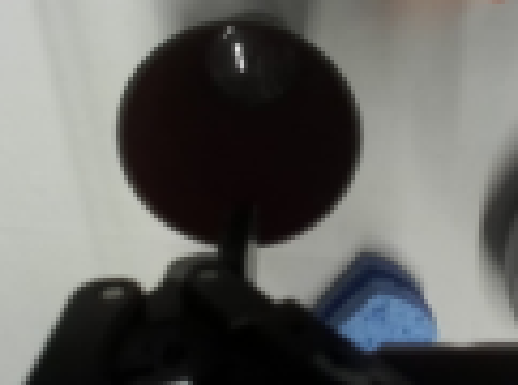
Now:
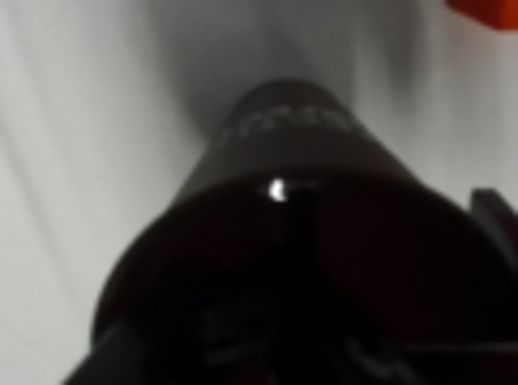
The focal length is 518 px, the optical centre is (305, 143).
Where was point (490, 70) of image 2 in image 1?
[405, 27]
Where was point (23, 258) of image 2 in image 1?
[44, 125]
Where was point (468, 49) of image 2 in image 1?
[391, 9]
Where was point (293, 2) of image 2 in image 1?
out of view
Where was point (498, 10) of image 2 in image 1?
out of view
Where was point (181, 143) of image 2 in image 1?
hidden
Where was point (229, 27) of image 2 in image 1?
out of view
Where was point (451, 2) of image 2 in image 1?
out of view
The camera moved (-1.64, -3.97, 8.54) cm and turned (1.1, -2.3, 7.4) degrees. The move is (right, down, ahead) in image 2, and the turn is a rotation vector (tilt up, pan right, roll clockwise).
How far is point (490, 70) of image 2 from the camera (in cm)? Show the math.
Match in image 1: (405, 27)
Lens distortion: small
Without the rotation = (405, 27) rotated by (-1.1, 2.3, -7.4) degrees = (411, 23)
Shift in x = 411 - 490 = -79 px
Pixels from centre = 411 - 305 = 106 px
Depth = (focal length * move right - pixels from centre * move ahead) / shift = (518 * (-1.64) - 106 * 8.54) / (-79) = (-849.52 - 905.24) / (-79) = -1754.76 / (-79) = 22.2 cm
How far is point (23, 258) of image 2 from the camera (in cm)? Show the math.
Match in image 1: (44, 125)
Lens distortion: small
Without the rotation = (44, 125) rotated by (-1.1, 2.3, -7.4) degrees = (70, 167)
Shift in y = 167 - 258 = -91 px
Pixels from centre = 167 - 143 = 24 px
Depth = (focal length * move down - pixels from centre * move ahead) / shift = (518 * (-3.97) - 24 * 8.54) / (-91) = (-2056.46 - 204.96) / (-91) = -2261.42 / (-91) = 24.9 cm
